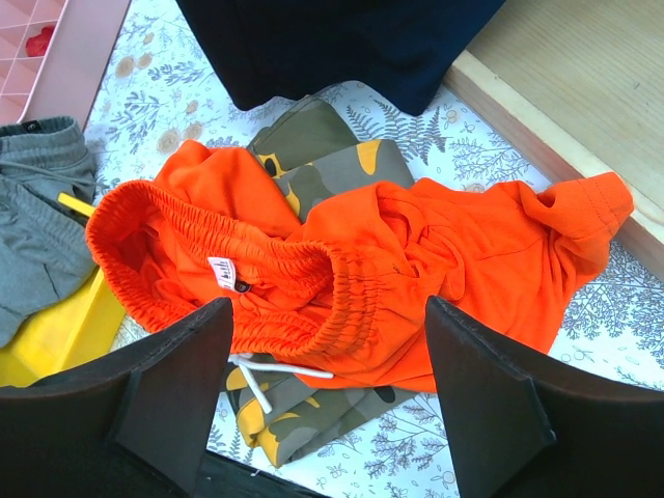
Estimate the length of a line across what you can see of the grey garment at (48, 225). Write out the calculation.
True size ≈ 24.4 cm
Opposite edges: (48, 119), (48, 306)
Apparent size = 306 - 119 = 187 px
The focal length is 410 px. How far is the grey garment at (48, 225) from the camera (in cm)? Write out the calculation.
Distance from the camera = focal length · true size / apparent size = 410 · 24.4 / 187 = 53.5 cm
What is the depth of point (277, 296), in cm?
33.7
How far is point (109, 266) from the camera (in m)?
0.34
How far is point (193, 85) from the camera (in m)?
0.54
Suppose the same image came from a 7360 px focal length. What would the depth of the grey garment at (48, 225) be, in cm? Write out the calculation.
Distance from the camera = focal length · true size / apparent size = 7360 · 24.4 / 187 = 960.3 cm
